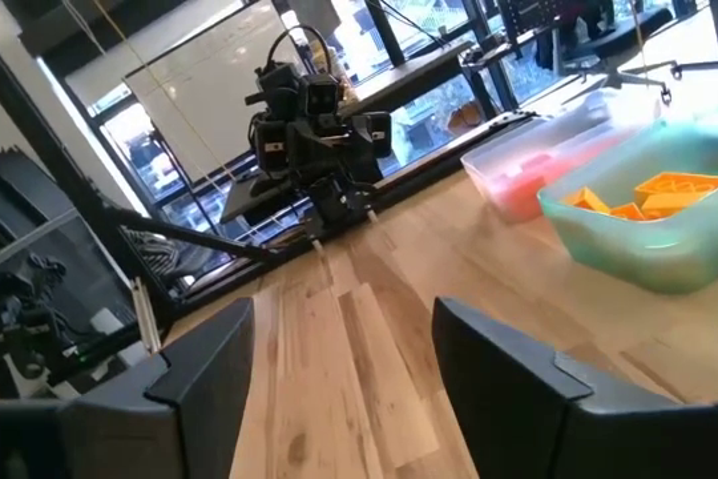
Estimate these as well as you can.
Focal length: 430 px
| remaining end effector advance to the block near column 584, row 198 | 0.251 meters. |
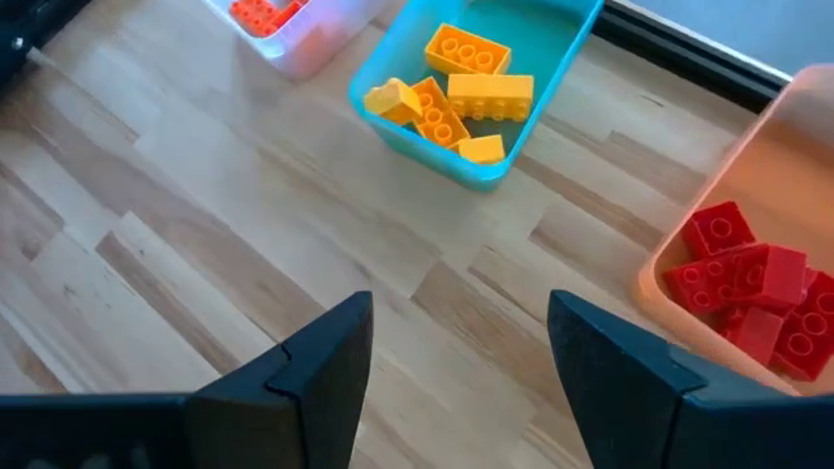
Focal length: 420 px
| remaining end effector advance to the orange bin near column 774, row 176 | 0.211 meters. |
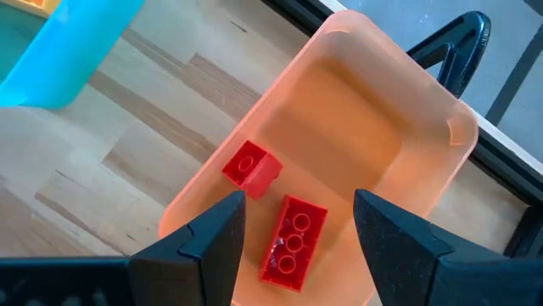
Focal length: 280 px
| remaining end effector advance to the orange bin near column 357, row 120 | 0.140 meters. |
